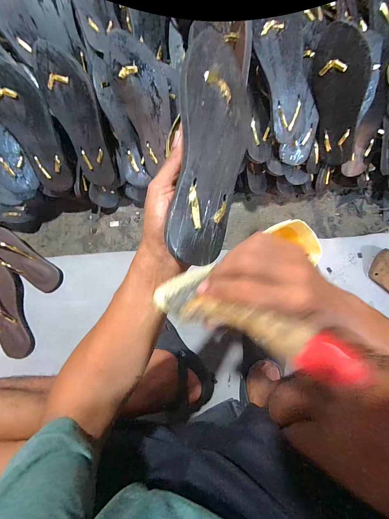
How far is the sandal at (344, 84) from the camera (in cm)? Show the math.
Endpoints: (357, 28), (324, 158)
Real size: about 25.7 cm
Size in pixels = sqrt((357 - 324)^2 + (158 - 28)^2) = 134 px
Focal length: about 240 px
Distance from the camera = focal length * real size / size in pixels = 240 * 25.7 / 134 = 46.0 cm
